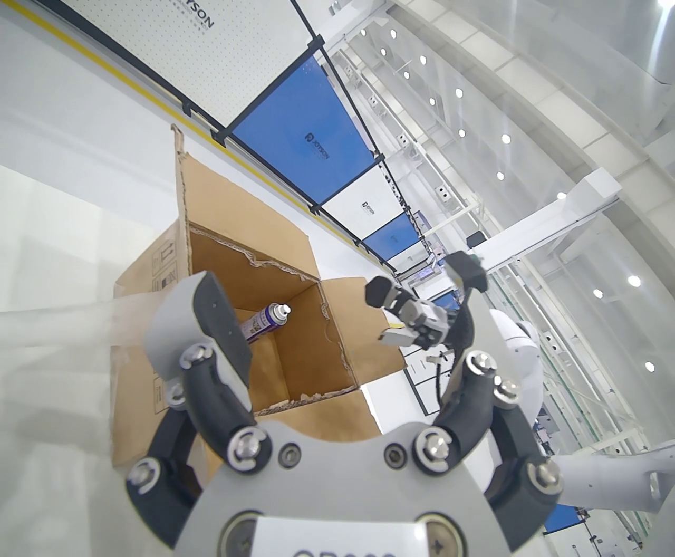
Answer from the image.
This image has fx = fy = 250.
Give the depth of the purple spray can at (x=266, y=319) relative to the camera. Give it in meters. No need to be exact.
0.44 meters

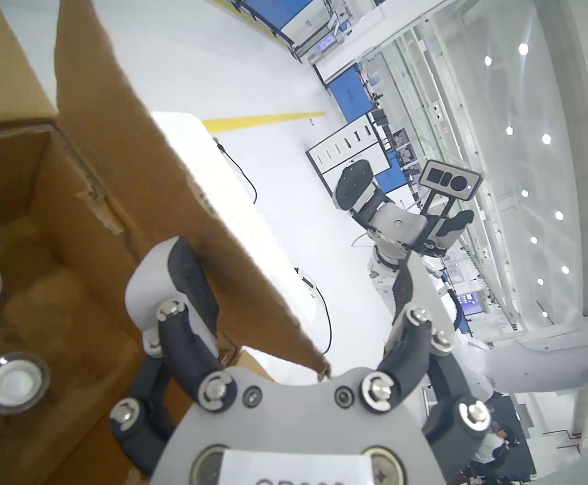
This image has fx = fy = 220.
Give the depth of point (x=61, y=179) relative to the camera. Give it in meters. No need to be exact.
0.16 meters

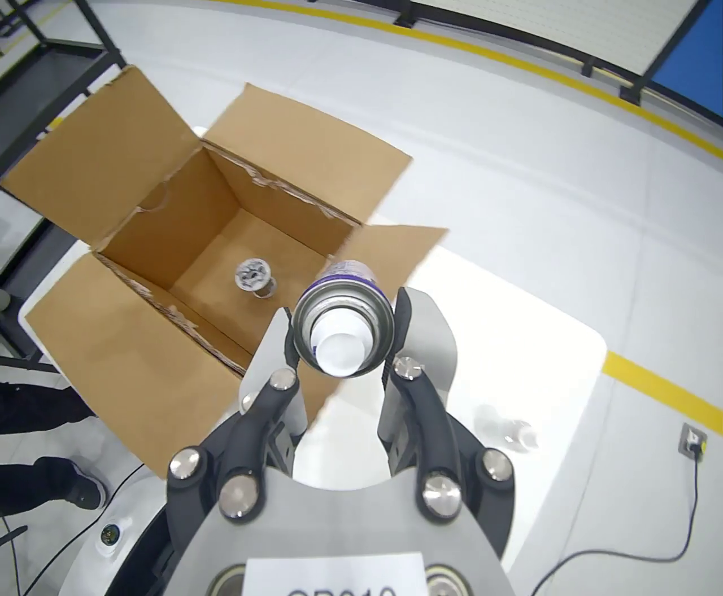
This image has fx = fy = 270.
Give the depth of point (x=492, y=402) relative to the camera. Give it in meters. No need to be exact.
0.41 meters

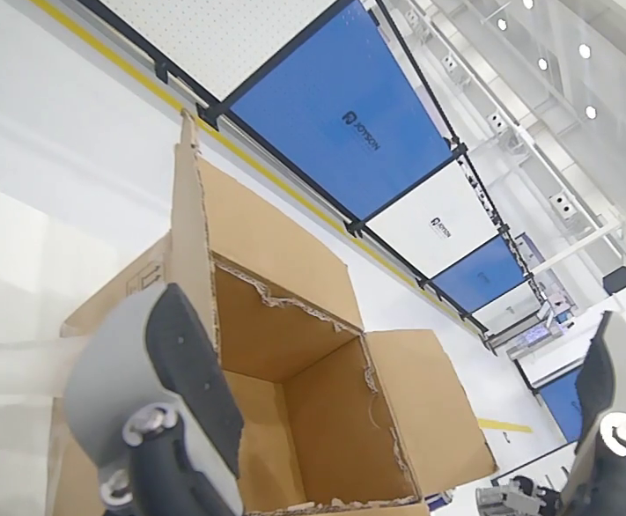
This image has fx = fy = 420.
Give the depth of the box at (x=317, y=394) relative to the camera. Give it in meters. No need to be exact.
0.58 meters

